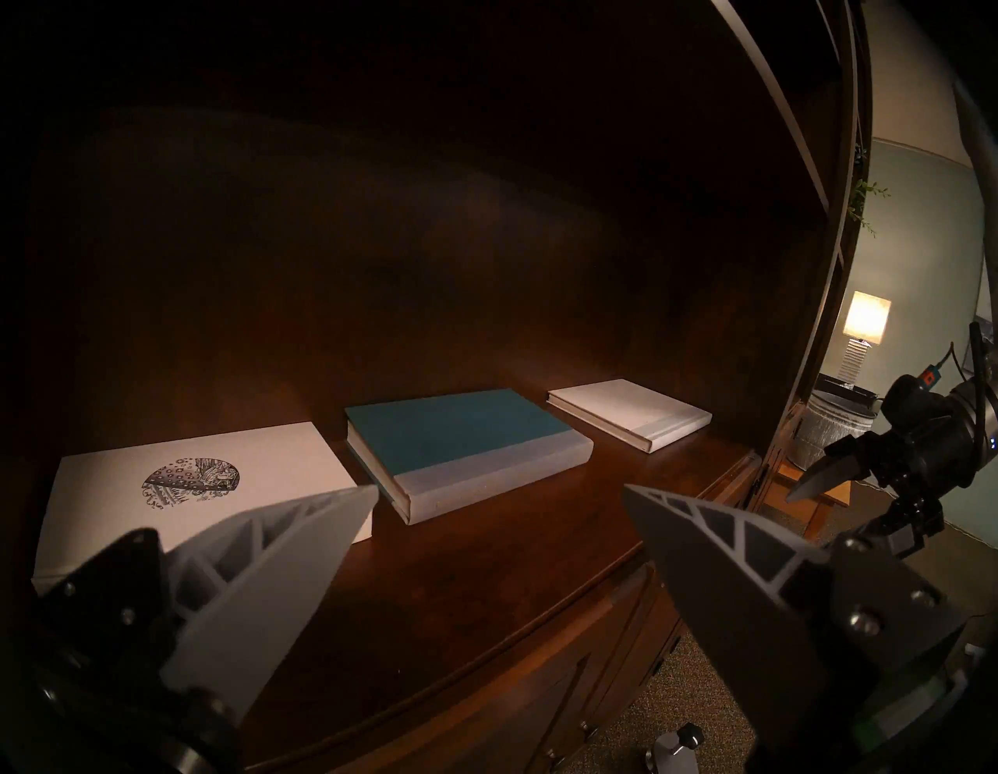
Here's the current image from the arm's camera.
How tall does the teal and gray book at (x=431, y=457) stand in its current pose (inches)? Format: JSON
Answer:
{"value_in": 1.2}
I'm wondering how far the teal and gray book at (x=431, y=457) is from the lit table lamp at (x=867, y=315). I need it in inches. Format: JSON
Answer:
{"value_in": 114.7}
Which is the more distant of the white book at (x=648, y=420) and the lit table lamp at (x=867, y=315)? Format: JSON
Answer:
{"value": "lit table lamp"}
